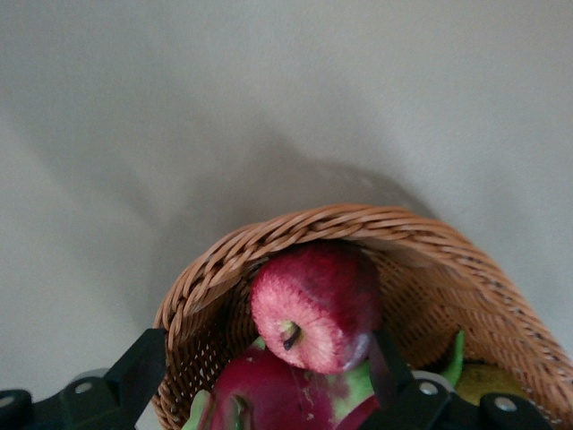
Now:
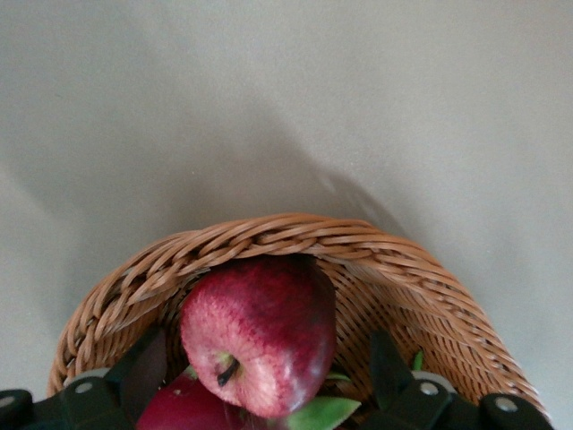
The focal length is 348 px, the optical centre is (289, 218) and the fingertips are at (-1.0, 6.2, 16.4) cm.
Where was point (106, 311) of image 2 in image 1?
[192, 292]
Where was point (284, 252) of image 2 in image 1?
[335, 236]
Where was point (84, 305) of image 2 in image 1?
[176, 286]
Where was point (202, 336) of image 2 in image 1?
[269, 308]
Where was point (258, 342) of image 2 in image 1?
[315, 308]
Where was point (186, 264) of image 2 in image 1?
[255, 250]
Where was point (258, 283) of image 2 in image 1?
[311, 262]
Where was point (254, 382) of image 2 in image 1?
[314, 343]
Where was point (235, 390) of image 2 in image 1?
[298, 353]
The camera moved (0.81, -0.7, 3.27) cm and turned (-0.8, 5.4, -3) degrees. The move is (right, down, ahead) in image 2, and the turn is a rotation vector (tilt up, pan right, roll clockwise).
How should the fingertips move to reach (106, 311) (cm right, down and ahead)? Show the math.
In image 1: (192, 292)
Lens distortion: small
Corrected for the turn = (192, 292) rotated by (0.8, -5.4, 3) degrees = (152, 283)
Parallax in x = 152 - 106 = 46 px
Pixels from centre = 152 - 289 = -137 px
Depth = (focal length * move right - pixels from centre * move ahead) / parallax = (348 * 0.81 - (-137) * 3.27) / 46 = (281.88 - (-447.99)) / 46 = 729.87 / 46 = 15.9 cm
Right of the camera = (x - centre x) * depth / focal length = (106 - 289) * 15.9 / 348 = -8.4 cm
Down from the camera = (y - centre y) * depth / focal length = (311 - 218) * 15.9 / 348 = 4.2 cm
Offset = (right, down, depth) - fingertips = (-8.4, 4.2, 15.9) - (-1.0, 6.2, 16.4) = (-7.4, -2.0, -0.5) cm
Between the fingers? no
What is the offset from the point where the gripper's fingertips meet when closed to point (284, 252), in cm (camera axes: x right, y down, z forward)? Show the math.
In image 1: (335, 236)
Lens distortion: small
Corrected for the turn = (335, 236) rotated by (0.8, -5.4, 3) degrees = (301, 233)
Parallax in y = 233 - 252 = -19 px
Pixels from centre = 233 - 218 = 15 px
Depth = (focal length * move down - pixels from centre * move ahead) / parallax = (348 * (-0.7) - 15 * 3.27) / (-19) = (-243.6 - 49.05) / (-19) = -292.65 / (-19) = 15.4 cm
Right of the camera = (x - centre x) * depth / focal length = (284 - 289) * 15.4 / 348 = -0.2 cm
Down from the camera = (y - centre y) * depth / focal length = (252 - 218) * 15.4 / 348 = 1.5 cm
Offset = (right, down, depth) - fingertips = (-0.2, 1.5, 15.4) - (-1.0, 6.2, 16.4) = (0.8, -4.7, -1.0) cm
Between the fingers? no
